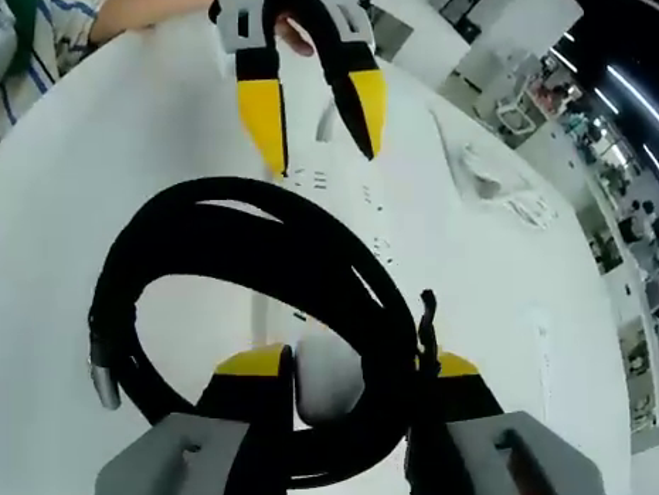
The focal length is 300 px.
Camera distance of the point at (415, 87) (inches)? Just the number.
19.8
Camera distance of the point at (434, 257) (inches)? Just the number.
11.0
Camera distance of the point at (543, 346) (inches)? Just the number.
12.0
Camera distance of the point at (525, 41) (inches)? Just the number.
111.0
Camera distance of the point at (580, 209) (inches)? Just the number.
78.9
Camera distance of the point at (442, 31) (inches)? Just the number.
57.8
